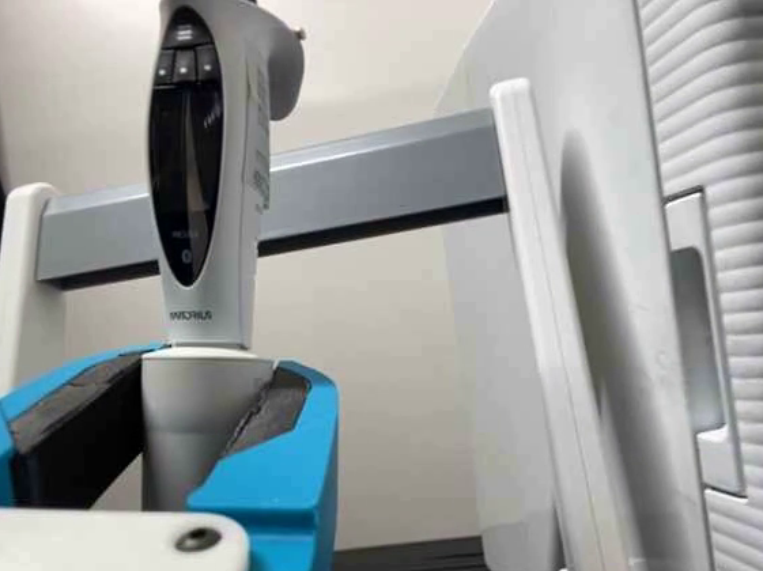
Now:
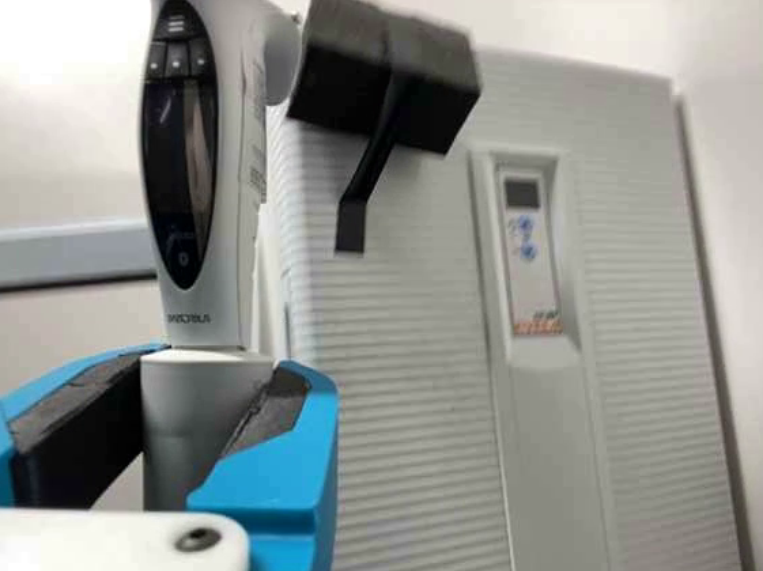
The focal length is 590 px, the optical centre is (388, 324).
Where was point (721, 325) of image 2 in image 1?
out of view
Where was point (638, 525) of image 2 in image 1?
out of view
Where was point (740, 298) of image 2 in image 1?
out of view
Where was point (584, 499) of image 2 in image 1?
out of view
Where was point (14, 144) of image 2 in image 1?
hidden
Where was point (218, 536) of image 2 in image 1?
on the gripper
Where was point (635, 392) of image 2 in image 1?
out of view
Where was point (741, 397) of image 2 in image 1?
out of view
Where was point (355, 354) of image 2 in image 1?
out of view
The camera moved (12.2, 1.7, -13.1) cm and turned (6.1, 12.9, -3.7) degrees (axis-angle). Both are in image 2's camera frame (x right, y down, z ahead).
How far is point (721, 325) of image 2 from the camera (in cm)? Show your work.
In image 1: out of view, so can't triangulate
Estimated depth ≈ 49.8 cm
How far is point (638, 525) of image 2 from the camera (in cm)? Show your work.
In image 1: out of view, so can't triangulate
Estimated depth ≈ 42.6 cm
